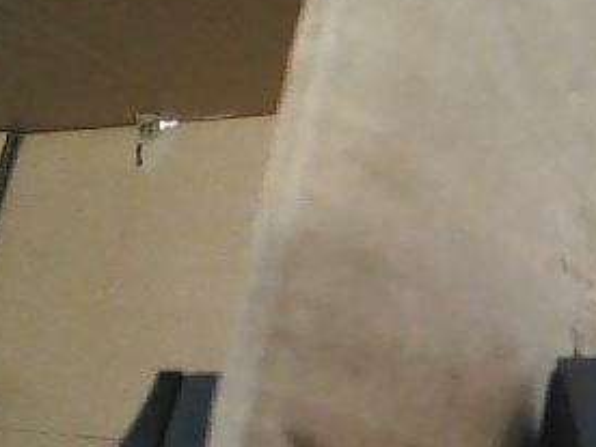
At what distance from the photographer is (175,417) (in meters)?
0.098

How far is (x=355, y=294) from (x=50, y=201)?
352 mm

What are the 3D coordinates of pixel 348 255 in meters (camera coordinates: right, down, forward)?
(0.004, 0.002, 0.082)

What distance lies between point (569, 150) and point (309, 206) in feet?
0.160

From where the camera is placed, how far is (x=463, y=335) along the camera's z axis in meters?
0.096

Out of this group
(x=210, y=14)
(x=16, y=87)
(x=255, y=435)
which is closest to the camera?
(x=255, y=435)

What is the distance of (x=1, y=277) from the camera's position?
41.9cm

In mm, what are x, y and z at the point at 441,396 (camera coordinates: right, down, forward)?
(12, 15, 92)

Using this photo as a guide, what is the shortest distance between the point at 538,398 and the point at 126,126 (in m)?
0.319

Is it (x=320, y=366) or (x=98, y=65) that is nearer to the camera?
(x=320, y=366)

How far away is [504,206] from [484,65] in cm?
1.5

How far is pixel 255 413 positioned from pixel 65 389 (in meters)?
0.322

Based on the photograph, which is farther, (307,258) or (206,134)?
(206,134)

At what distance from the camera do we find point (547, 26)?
0.372 feet

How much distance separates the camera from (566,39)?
11.6 cm

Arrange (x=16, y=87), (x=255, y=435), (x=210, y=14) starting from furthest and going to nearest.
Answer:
(x=16, y=87)
(x=210, y=14)
(x=255, y=435)

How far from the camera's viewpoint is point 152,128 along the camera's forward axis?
410mm

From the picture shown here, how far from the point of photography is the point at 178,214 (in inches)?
15.78

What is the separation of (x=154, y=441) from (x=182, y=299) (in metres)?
0.291

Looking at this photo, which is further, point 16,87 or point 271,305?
point 16,87

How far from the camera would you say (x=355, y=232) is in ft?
0.271

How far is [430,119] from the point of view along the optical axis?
0.092m

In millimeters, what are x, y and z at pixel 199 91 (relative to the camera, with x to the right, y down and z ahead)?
(-34, -46, 373)
